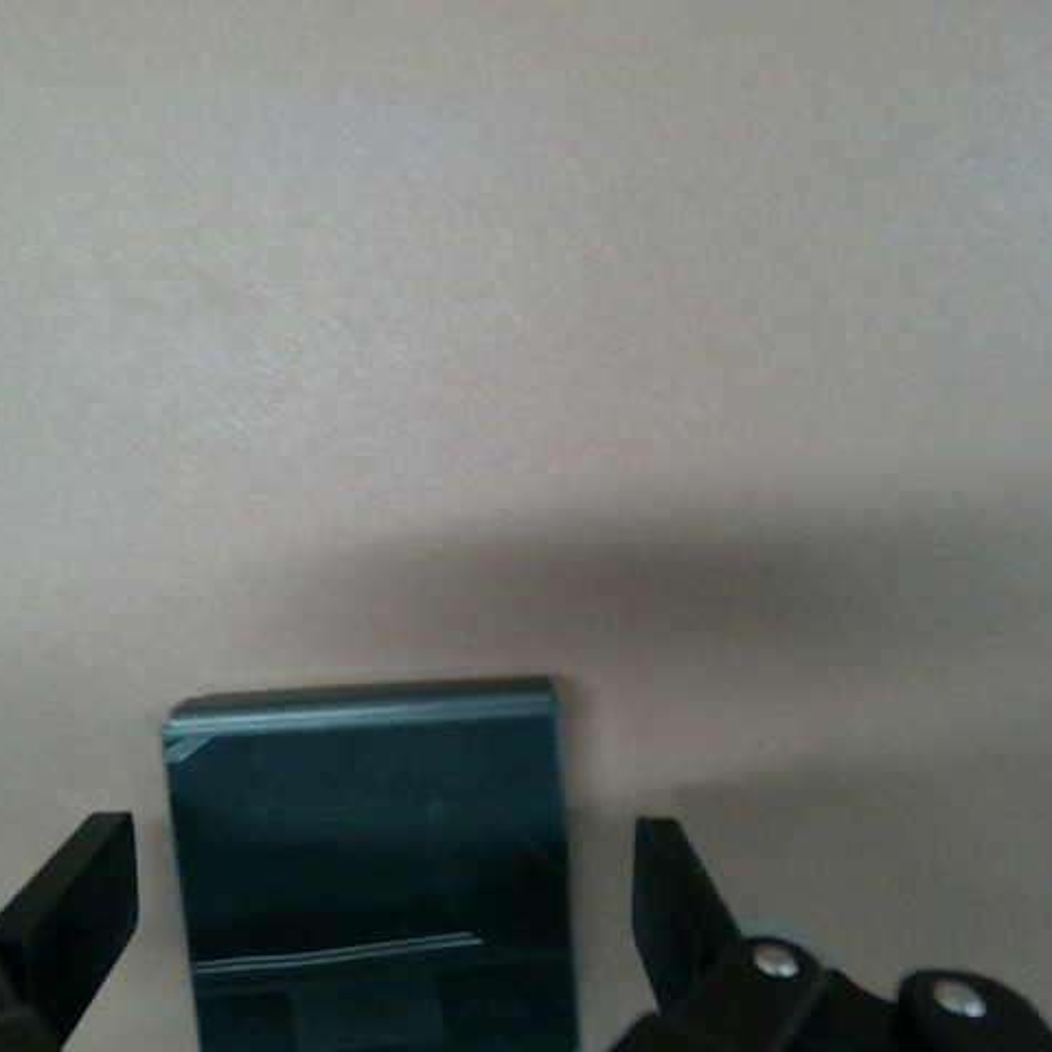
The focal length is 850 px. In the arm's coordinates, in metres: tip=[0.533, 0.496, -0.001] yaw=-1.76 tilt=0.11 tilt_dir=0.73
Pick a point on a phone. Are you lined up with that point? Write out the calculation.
Phone: pixel (373, 866)
Where the gripper would land: (392, 838)
Gap right in the picture ≈ -0.002 m
Gap up in the picture ≈ 0.000 m
Picture right, in the arm's axes = (cos(yaw), sin(yaw)) = (cos(-1.76), sin(-1.76)) = (-0.188, -0.982)
Picture up, in the arm's axes = (-sin(yaw), cos(yaw)) = (0.982, -0.188)
Move = gap right · picture right + gap up · picture up = -0.002 · (-0.188, -0.982) + 0.000 · (0.982, -0.188) = (0.000, 0.002) m
Target = tip + move = (0.533, 0.496) + (0.000, 0.002) = (0.533, 0.498) m
Length of the move = √(0.000² + 0.002²) = 0.002 m
Lined up (within 0.02 m)? 0.002 < 0.02, so yes
